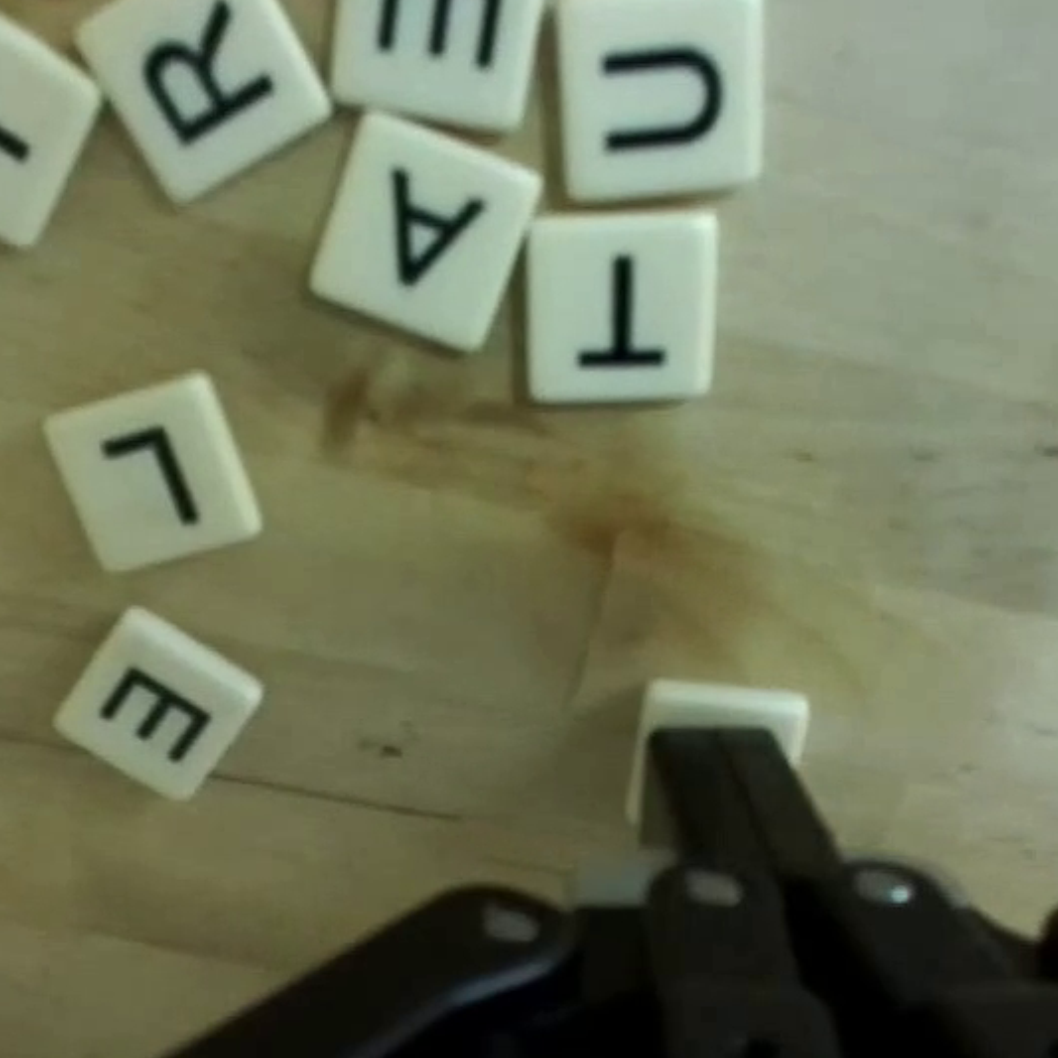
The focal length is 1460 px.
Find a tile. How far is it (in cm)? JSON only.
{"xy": [435, 203], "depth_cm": 14.4}
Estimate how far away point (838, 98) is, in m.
0.141
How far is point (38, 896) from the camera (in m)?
0.189
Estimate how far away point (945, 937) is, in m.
0.120
